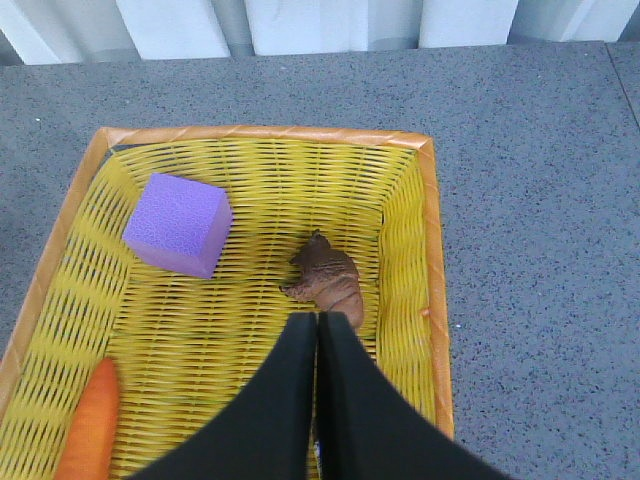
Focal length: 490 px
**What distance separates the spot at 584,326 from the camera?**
39.3 centimetres

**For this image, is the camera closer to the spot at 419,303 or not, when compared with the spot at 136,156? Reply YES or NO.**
YES

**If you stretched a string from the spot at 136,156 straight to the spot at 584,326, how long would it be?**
39.4 centimetres

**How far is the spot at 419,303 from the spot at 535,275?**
12.7 centimetres

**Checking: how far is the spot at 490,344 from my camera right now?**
39.1 centimetres

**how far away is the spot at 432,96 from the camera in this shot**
51.1 centimetres

